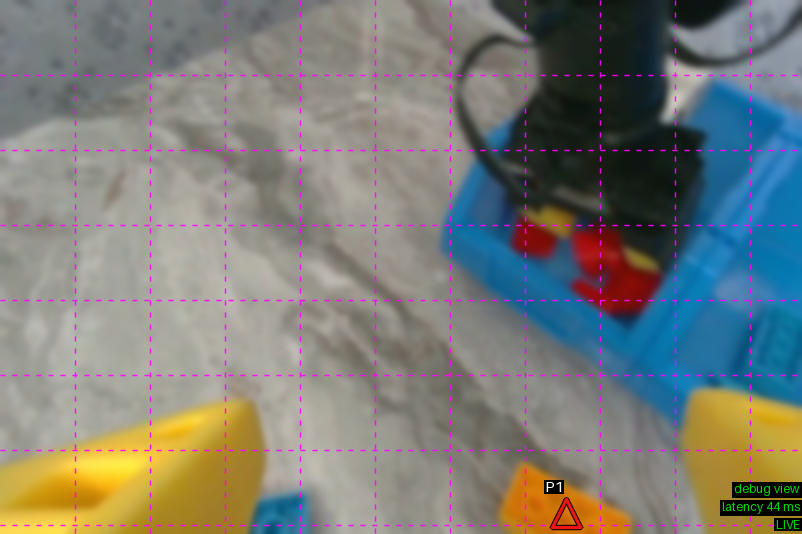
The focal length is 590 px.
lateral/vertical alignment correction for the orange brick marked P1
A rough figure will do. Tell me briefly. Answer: 52 millimeters right and 207 millimeters down to line up with the orange brick marked P1.
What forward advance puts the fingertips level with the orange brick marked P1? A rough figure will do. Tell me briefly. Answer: Approx. 136 millimeters.
